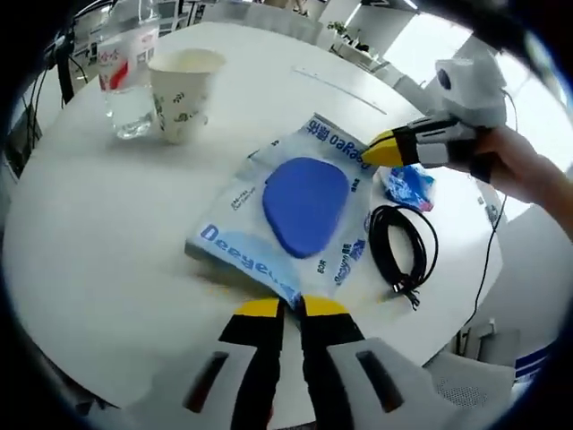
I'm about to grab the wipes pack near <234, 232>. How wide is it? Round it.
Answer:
It's about 14 centimeters across.
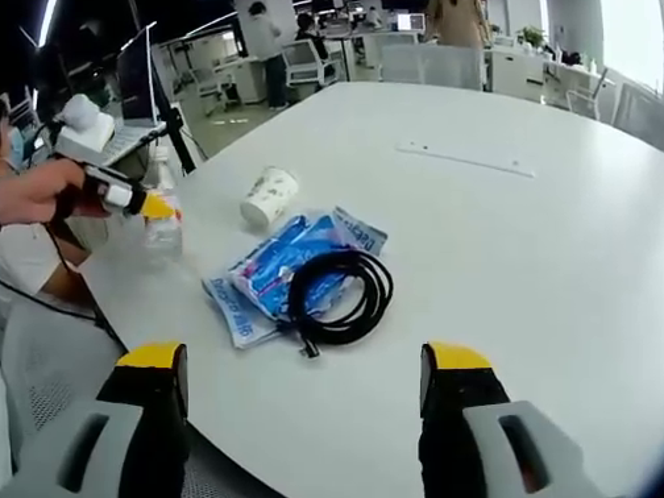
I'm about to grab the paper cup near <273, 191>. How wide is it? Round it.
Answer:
It's about 6 centimeters across.
